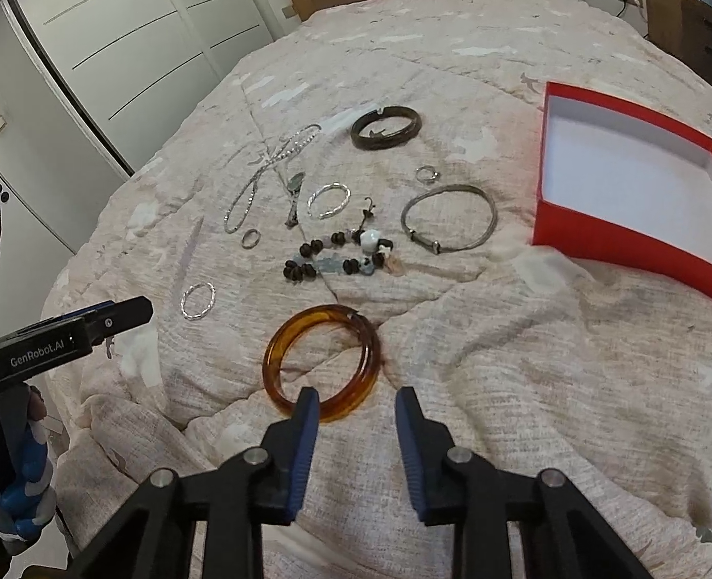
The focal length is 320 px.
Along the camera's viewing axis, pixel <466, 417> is 131 mm out.
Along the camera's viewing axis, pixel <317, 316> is 202 mm out.
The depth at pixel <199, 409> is 196 mm.
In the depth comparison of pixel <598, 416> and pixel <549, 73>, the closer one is pixel <598, 416>.
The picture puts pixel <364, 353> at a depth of 174 mm.
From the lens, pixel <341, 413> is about 157 mm away.
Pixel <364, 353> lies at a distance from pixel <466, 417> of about 67 mm.
